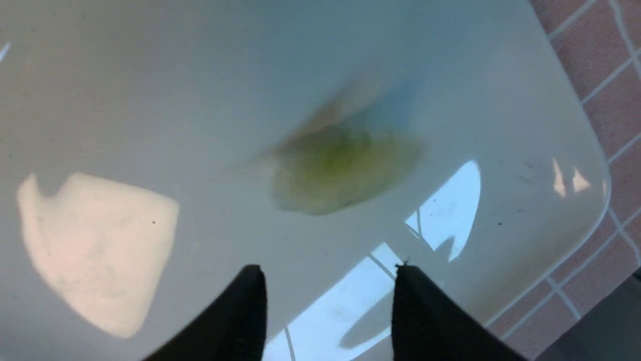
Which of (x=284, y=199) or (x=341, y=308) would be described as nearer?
(x=284, y=199)

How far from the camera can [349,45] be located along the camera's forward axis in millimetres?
169

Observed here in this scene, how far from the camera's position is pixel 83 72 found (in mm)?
147

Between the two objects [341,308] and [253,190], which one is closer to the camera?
[253,190]

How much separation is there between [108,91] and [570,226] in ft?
0.688

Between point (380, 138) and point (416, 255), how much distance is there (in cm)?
6.0

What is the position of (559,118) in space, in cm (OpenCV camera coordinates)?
(10.4, -3.0, 19.9)

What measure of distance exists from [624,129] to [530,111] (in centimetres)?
6.6

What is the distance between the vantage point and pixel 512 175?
20.9cm

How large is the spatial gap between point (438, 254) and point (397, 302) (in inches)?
4.20

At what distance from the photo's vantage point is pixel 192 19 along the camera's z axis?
0.497 feet

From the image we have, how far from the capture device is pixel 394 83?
0.587 ft

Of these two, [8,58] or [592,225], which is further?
[592,225]

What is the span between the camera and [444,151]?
0.195m

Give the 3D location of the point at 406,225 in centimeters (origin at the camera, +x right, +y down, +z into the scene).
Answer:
(3.7, 1.8, 20.2)

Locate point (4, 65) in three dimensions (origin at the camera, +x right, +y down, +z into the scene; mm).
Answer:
(-95, -36, 136)

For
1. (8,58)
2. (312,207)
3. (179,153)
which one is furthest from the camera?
(312,207)

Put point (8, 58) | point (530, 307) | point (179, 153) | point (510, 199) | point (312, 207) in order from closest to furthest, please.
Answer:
point (8, 58) → point (179, 153) → point (312, 207) → point (510, 199) → point (530, 307)

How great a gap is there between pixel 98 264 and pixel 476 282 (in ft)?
0.556

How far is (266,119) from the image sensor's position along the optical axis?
17.0 cm

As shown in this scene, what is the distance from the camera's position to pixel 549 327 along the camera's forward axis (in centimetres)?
25.6

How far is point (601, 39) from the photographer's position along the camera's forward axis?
0.674 ft

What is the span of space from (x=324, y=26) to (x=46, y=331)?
0.154 meters
